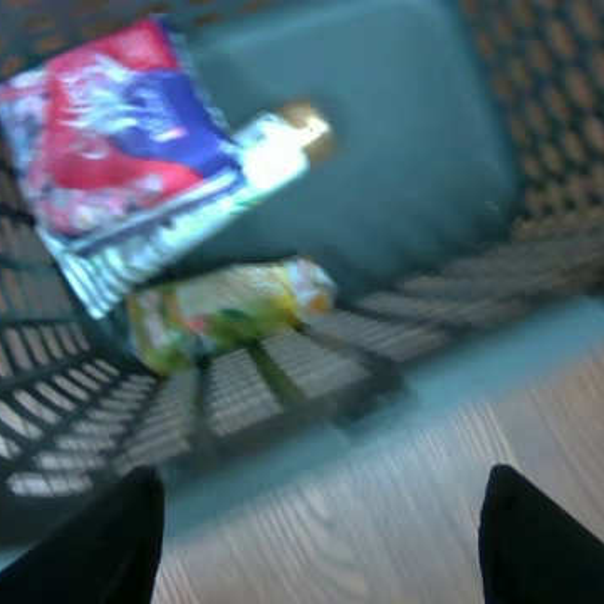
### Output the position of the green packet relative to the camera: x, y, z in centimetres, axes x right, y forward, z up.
(-7.2, 34.8, -0.8)

